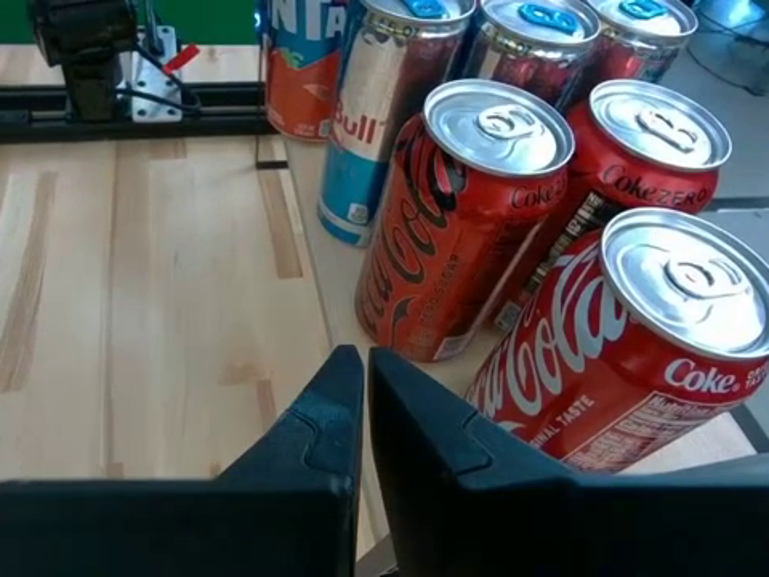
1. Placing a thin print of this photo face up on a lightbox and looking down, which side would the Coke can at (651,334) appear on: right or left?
Right.
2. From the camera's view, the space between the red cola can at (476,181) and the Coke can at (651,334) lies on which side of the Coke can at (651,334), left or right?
Left.
